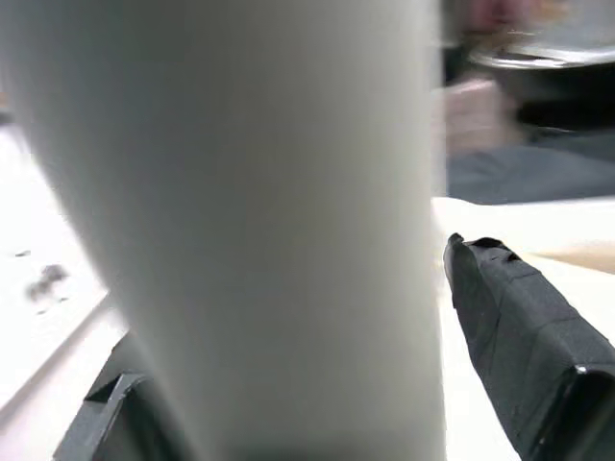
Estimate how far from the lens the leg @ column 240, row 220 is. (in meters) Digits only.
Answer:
0.046
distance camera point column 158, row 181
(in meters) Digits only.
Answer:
0.045
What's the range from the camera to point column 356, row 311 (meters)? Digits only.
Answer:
0.053
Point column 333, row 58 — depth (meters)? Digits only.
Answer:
0.041
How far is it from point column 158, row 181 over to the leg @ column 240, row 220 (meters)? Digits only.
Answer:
0.011
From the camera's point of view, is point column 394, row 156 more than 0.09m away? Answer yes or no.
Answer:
no
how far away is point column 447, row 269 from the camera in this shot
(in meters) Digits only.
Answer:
0.098
